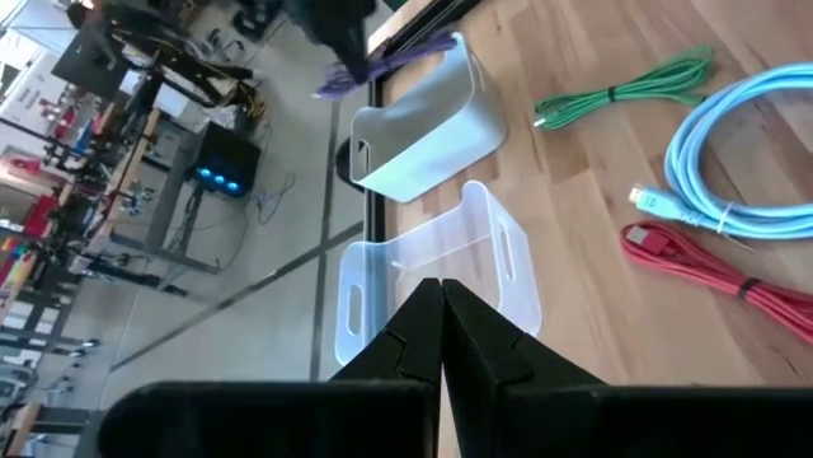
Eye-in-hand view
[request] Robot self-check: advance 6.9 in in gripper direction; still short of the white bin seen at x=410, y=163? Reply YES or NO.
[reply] YES
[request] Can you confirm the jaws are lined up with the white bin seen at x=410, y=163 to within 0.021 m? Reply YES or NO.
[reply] NO
